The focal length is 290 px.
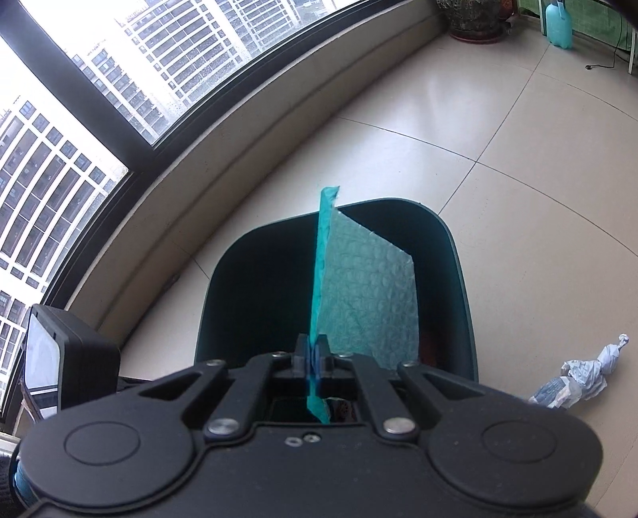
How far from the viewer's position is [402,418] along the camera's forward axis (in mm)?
60

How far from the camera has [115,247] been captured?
0.638 m

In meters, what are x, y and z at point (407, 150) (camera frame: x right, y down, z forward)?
(0.237, -0.310, 0.679)

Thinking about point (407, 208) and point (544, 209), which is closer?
point (407, 208)

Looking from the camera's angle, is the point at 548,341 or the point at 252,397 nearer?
the point at 252,397

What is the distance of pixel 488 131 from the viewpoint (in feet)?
1.996

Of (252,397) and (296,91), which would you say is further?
(296,91)

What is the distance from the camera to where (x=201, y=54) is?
0.605m

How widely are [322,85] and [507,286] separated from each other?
2.495 feet

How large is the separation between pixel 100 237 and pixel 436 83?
1.103 m

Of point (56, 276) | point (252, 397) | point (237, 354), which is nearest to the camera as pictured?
point (252, 397)

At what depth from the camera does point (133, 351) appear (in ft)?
2.385

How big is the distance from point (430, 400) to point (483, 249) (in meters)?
0.519

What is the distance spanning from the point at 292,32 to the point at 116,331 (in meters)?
1.069

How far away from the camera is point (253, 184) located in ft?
2.702

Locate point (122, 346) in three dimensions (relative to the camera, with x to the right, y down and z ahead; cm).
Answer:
(-58.5, 22.3, 75.9)

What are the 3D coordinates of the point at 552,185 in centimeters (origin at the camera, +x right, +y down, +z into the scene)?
(52.8, -19.3, 47.6)

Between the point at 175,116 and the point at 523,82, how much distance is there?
1.088 meters

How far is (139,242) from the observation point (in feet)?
2.234

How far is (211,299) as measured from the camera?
0.935 feet

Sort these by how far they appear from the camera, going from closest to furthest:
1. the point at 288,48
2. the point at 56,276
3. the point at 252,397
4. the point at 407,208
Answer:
the point at 252,397
the point at 407,208
the point at 56,276
the point at 288,48

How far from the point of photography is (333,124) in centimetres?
84.2

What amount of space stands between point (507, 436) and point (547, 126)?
878 millimetres
